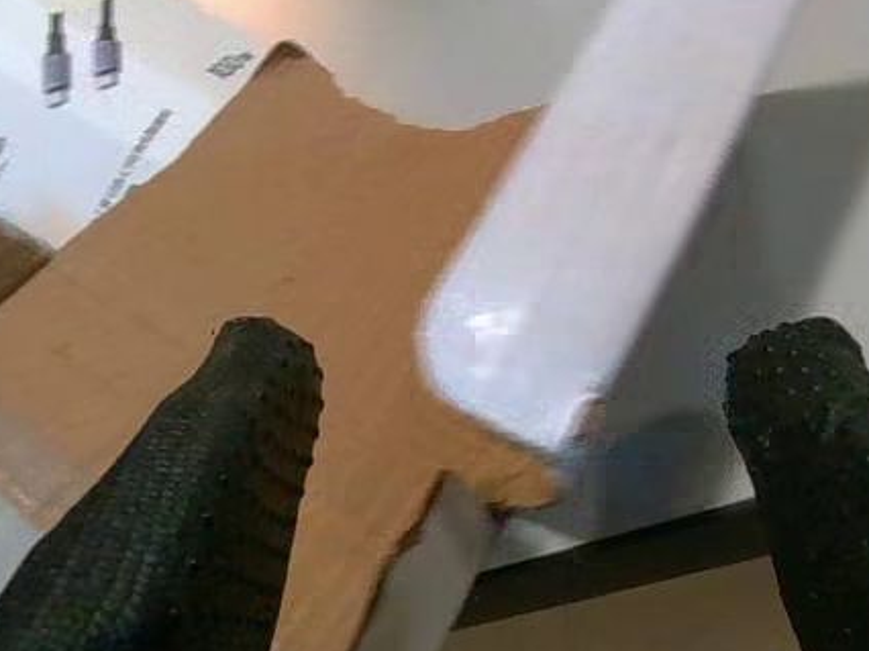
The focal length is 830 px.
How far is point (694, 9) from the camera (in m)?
0.107
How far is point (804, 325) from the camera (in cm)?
9.9
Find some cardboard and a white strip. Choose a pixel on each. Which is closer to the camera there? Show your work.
Cardboard: at (315, 215), depth ≈ 18.5 cm
White strip: at (545, 296), depth ≈ 9.3 cm
Compare the depths: 9.3 < 18.5
Closer to the camera: white strip
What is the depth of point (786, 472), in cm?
8.5
